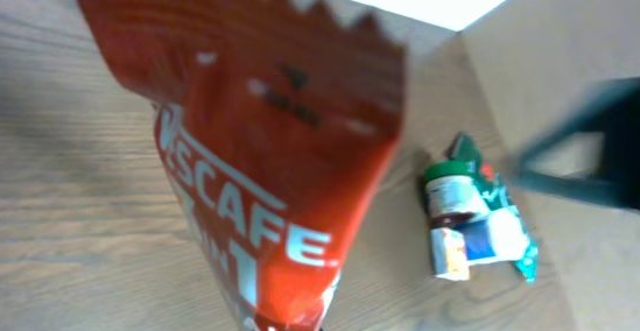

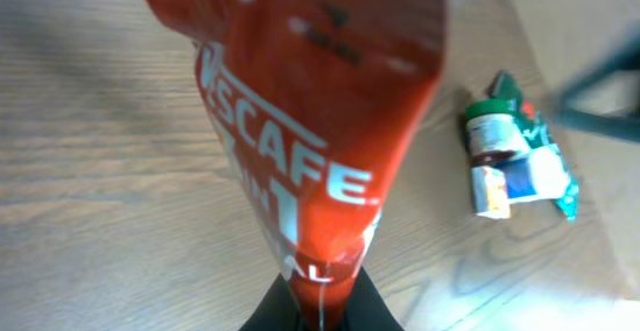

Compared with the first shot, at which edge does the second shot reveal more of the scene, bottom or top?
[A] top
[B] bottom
B
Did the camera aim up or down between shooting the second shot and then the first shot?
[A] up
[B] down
A
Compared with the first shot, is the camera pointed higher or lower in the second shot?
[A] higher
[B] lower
B
